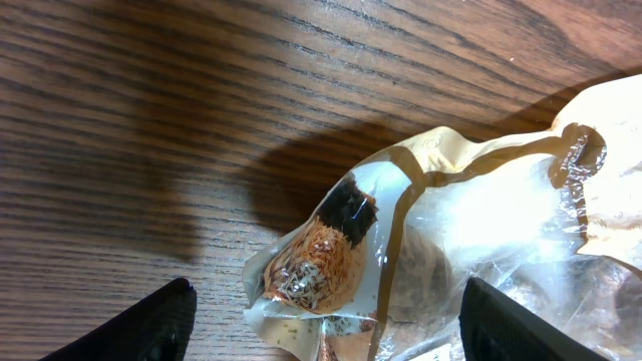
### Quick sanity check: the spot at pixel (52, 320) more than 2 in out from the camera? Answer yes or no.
yes

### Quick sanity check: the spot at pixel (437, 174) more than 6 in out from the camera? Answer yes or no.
no

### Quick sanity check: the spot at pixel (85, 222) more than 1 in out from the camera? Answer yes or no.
yes

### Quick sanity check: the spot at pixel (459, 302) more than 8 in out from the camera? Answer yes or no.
no

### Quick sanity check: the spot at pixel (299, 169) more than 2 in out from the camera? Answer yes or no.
yes

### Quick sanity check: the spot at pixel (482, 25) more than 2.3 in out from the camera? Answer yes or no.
yes

